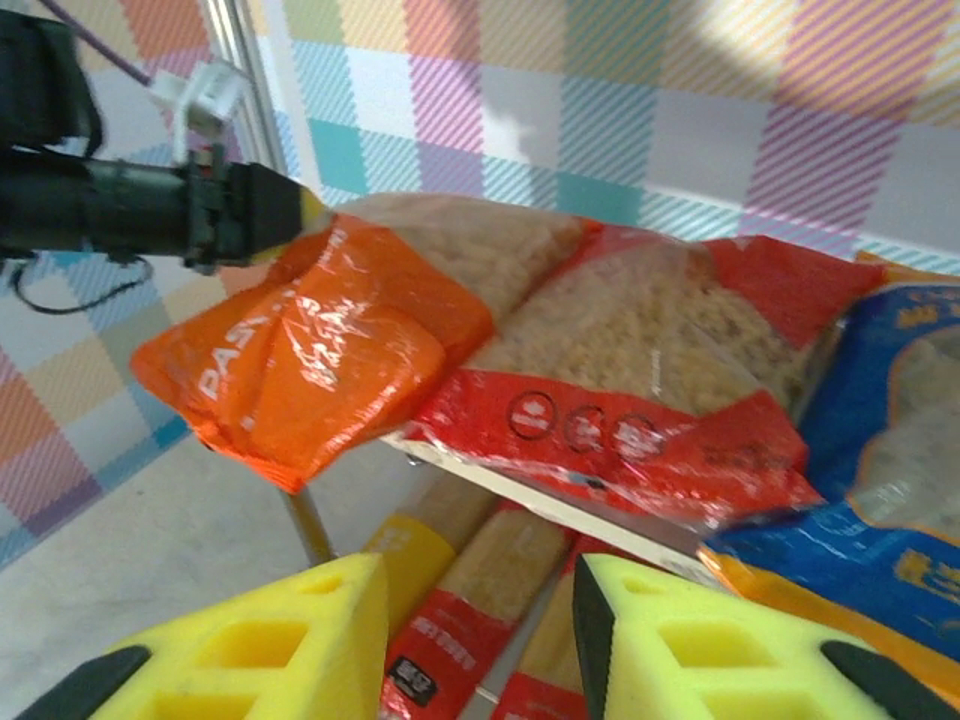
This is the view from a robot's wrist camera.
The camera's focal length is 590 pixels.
### How far away from the fingertips is the red bag at (647,377) (millimeters)? Just the number.
181

### How far left or right of the fingertips is the blue bag at (887,495) (millimeters)? Just the number. Count left as positive.
-142

### fingertips to the orange bag at (329,360), forward component along the approach axis only (millimeters)? Just the number.
181

### left/right distance from the fingertips to the orange bag at (329,360)
Answer in millimeters. Just the number. Positive means left.
70

### Is the blue bag at (887,495) beyond where the jaws end up after a 40 millimeters advance along their pointing direction? Return a boolean.
true

